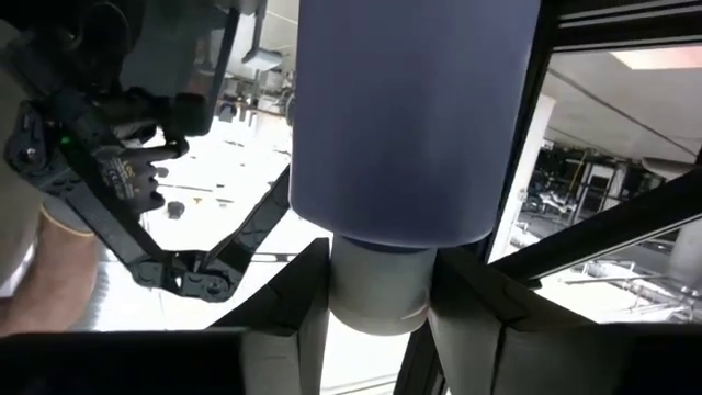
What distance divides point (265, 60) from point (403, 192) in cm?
128.4

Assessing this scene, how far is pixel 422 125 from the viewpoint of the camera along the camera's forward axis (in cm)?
7.3

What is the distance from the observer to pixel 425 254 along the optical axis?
89 millimetres

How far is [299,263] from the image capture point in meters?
0.085

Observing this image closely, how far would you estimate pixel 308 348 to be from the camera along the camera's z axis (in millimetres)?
70

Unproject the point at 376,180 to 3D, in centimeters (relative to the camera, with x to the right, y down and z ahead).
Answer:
(0.6, -0.3, 7.6)

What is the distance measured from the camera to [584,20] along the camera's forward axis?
24.3 centimetres

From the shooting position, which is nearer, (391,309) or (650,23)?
(391,309)

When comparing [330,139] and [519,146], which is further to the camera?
[519,146]

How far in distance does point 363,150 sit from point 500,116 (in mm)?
32

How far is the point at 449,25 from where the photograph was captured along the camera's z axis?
6.8cm

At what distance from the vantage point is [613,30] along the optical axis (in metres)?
0.244

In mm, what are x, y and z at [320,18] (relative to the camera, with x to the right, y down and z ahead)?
(-6, -38, 75)

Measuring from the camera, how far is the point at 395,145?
0.242 ft

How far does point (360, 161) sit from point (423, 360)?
264mm

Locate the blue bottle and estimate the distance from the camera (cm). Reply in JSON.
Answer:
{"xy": [406, 121], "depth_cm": 7.3}

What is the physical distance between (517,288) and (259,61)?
4.268ft

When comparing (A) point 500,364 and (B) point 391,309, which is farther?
(B) point 391,309
